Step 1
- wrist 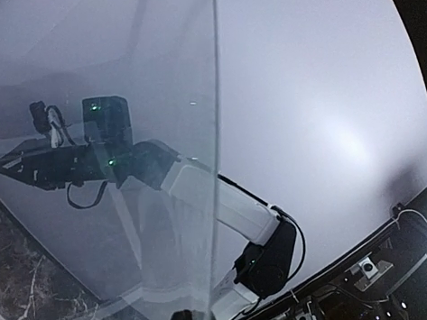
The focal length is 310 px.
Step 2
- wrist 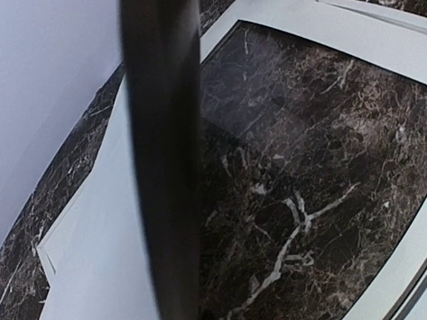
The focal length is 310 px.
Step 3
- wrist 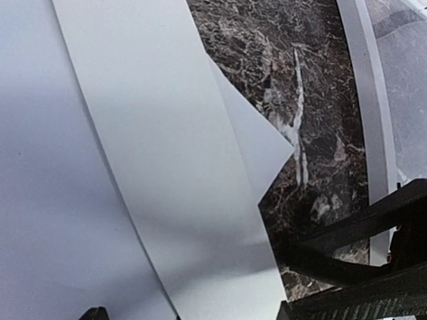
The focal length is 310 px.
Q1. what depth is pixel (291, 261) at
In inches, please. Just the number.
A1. 5.4

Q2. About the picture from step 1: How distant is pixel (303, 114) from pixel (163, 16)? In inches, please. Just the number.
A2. 13.2

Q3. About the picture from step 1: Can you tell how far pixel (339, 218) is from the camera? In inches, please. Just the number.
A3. 28.7

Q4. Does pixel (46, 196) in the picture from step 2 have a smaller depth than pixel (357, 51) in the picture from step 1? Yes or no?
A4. Yes

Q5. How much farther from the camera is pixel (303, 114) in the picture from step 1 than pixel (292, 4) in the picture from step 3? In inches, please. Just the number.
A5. 18.3

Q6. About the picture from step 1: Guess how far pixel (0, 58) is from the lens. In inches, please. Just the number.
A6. 19.2

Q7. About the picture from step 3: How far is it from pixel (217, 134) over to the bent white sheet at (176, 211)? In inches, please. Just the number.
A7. 1.4

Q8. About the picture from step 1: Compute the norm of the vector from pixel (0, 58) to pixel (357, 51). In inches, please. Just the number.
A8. 29.1

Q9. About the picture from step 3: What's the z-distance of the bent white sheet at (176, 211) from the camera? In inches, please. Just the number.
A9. 4.3

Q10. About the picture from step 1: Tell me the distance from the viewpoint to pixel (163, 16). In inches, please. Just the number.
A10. 19.5

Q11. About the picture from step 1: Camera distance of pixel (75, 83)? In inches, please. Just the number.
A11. 19.8

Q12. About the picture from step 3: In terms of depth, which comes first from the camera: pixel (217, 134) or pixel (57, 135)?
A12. pixel (57, 135)

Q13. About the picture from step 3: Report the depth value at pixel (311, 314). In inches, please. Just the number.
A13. 3.5

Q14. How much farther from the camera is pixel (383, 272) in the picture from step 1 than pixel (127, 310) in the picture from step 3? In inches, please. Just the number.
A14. 24.9

